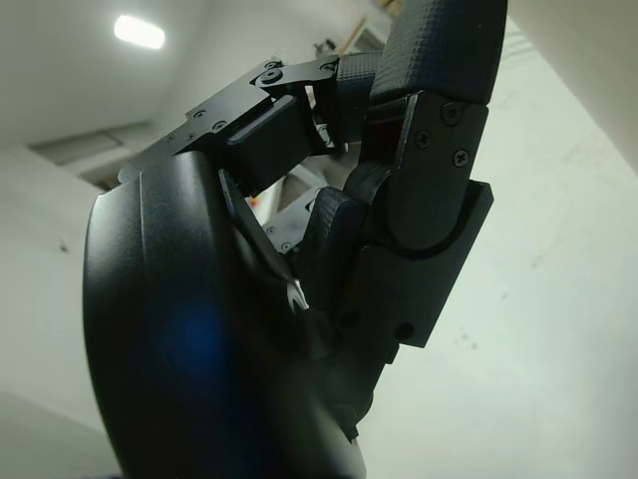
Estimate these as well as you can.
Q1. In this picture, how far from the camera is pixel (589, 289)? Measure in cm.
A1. ~16.5cm

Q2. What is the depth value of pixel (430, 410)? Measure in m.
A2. ~0.214m

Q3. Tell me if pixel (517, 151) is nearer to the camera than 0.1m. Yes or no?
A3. no

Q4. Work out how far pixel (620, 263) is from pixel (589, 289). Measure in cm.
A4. ~2.0cm

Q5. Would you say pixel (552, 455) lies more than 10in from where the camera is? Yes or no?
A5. no

